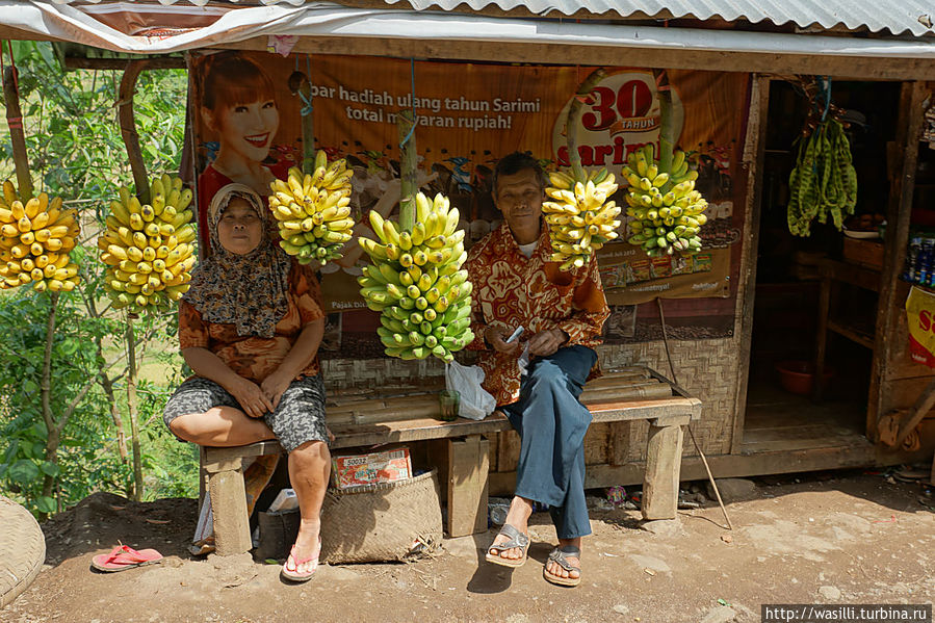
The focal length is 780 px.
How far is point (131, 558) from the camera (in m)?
3.812
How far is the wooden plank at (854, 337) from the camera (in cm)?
560.2
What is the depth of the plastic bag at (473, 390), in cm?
409.4
